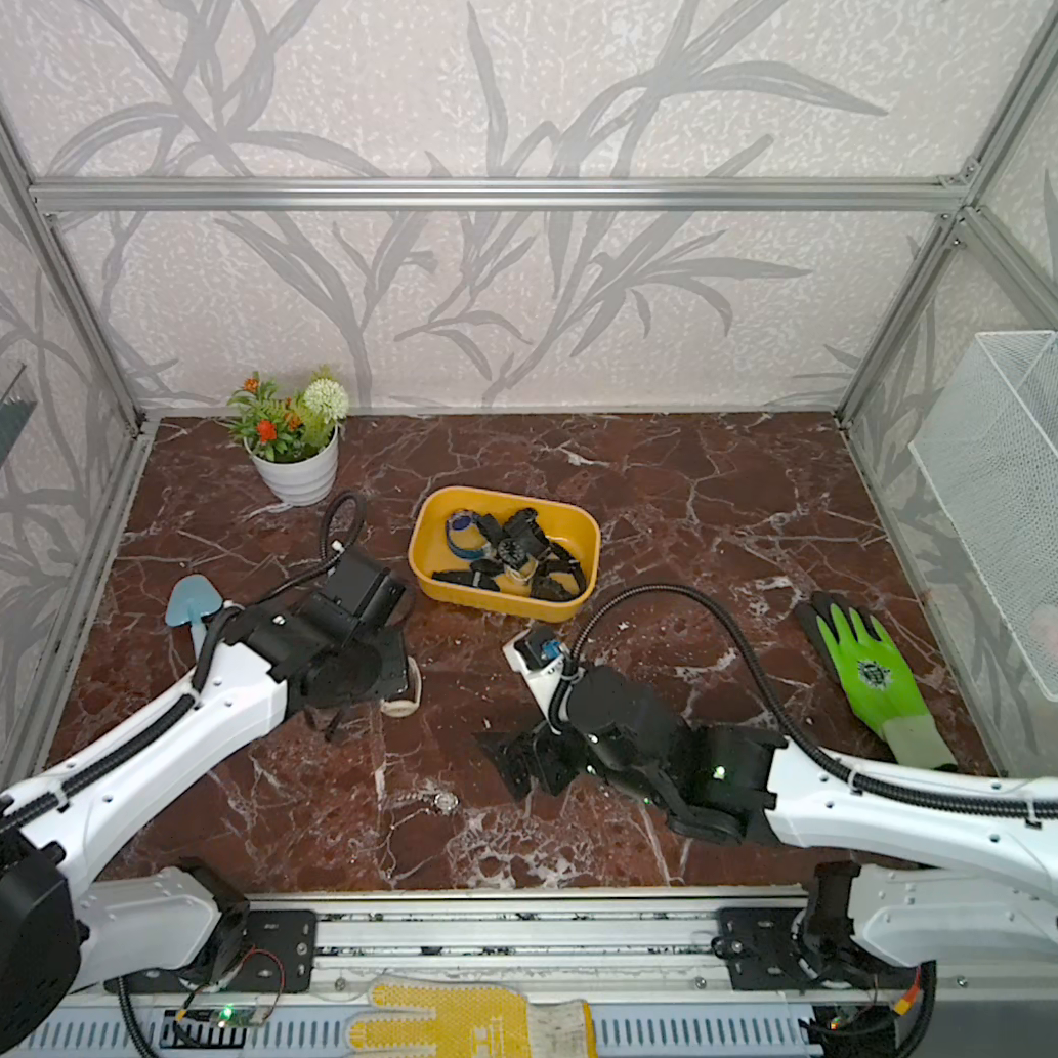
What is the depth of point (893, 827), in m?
0.49
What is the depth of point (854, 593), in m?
1.02
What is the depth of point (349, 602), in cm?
63.2
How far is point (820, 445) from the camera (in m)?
1.20
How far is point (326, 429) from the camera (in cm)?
105.2
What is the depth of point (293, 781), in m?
0.86
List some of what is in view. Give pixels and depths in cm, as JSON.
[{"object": "green and black work glove", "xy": [873, 672], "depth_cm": 92.3}, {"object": "artificial green flower plant", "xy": [279, 427], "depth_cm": 100.4}, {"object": "white ribbed flower pot", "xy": [307, 479], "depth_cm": 106.4}]
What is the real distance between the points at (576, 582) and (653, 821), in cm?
31.2
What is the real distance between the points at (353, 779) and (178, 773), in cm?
41.2
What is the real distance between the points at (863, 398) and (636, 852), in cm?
81.5
